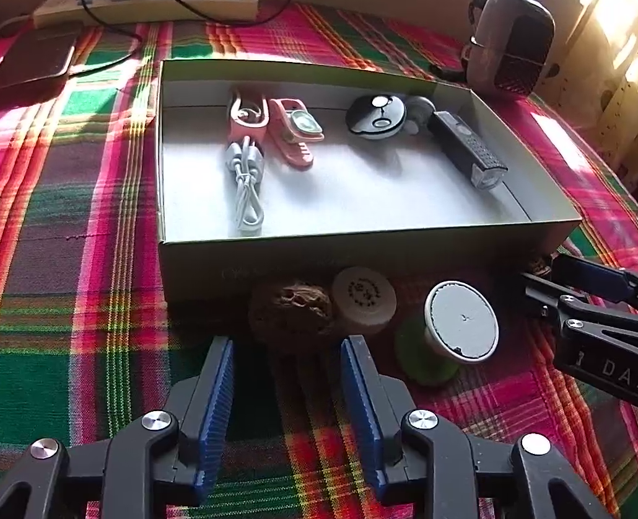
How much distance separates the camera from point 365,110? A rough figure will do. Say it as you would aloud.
twenty-four centimetres

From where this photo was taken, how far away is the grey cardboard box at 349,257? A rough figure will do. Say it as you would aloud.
fifteen centimetres

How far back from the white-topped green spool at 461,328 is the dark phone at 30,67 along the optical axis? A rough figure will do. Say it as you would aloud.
seven centimetres

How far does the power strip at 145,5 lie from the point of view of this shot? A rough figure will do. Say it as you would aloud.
thirty centimetres

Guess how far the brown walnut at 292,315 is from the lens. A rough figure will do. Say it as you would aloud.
twelve centimetres

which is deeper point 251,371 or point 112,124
point 112,124

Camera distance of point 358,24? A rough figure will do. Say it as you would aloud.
forty-five centimetres

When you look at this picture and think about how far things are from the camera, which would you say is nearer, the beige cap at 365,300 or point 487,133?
the beige cap at 365,300

